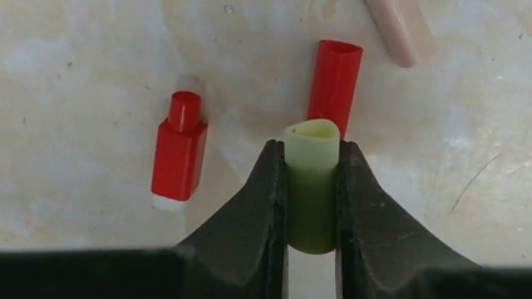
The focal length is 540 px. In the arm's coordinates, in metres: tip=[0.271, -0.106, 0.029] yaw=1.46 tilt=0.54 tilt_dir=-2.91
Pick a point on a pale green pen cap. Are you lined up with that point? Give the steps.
Pale green pen cap: pixel (313, 185)
Spot straight below the gripper: (316, 157)
Gap right in the picture ≈ 0.004 m
Gap up in the picture ≈ 0.002 m
Picture right, in the arm's axes = (cos(yaw), sin(yaw)) = (cos(1.46), sin(1.46)) = (0.111, 0.994)
Picture up, in the arm's axes = (-sin(yaw), cos(yaw)) = (-0.994, 0.111)
Move = gap right × picture right + gap up × picture up = 0.004 × (0.111, 0.994) + 0.002 × (-0.994, 0.111) = (-0.002, 0.004) m
Target = tip + move = (0.271, -0.106) + (-0.002, 0.004) = (0.269, -0.102) m
Distance to move = √((-0.002)² + 0.004²) = 0.004 m
Lined up (within 0.02 m)? 0.004 < 0.02, so yes
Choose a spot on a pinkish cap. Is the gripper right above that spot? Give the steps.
Pinkish cap: pixel (394, 9)
Spot straight below the gripper: (316, 157)
Gap right in the picture ≈ 0.019 m
Gap up in the picture ≈ 0.038 m
Picture right, in the arm's axes = (cos(yaw), sin(yaw)) = (cos(1.46), sin(1.46)) = (0.111, 0.994)
Picture up, in the arm's axes = (-sin(yaw), cos(yaw)) = (-0.994, 0.111)
Move = gap right × picture right + gap up × picture up = 0.019 × (0.111, 0.994) + 0.038 × (-0.994, 0.111) = (-0.036, 0.023) m
Target = tip + move = (0.271, -0.106) + (-0.036, 0.023) = (0.235, -0.083) m
Distance to move = √((-0.036)² + 0.023²) = 0.043 m
Lined up (within 0.02 m)? 0.043 ≥ 0.02, so no
